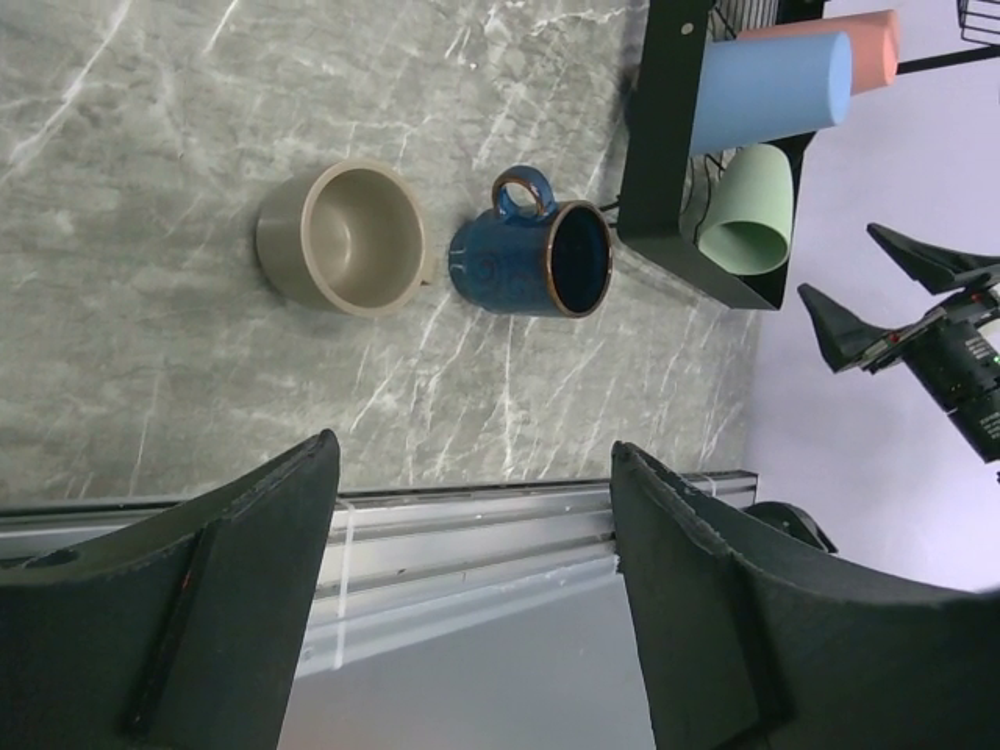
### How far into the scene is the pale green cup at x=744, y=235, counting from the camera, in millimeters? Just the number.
599

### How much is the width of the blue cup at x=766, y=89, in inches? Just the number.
2.6

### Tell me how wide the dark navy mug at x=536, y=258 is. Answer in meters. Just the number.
0.085

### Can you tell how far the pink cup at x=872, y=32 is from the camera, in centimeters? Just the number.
51.5

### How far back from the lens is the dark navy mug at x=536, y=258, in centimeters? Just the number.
31.7

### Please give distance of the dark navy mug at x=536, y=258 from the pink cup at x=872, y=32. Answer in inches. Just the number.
16.9

